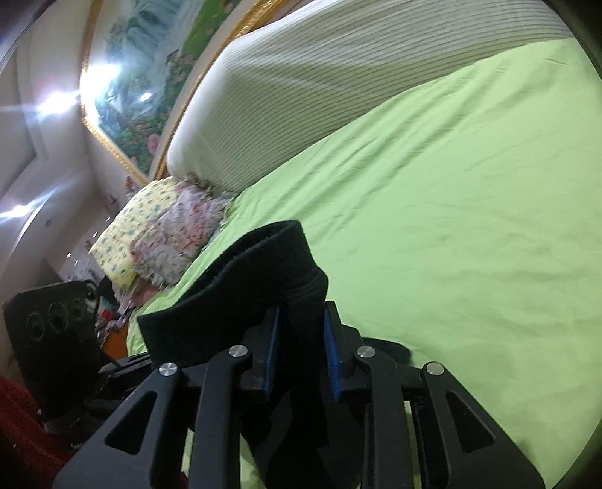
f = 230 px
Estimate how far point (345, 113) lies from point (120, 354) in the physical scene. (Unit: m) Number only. 2.574
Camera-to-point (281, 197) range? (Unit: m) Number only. 0.484
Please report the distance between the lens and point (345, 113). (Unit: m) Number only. 0.412
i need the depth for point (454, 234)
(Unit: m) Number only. 0.152
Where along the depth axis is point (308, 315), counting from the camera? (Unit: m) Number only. 0.113
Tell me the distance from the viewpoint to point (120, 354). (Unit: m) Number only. 1.607
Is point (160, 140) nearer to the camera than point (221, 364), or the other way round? point (221, 364)
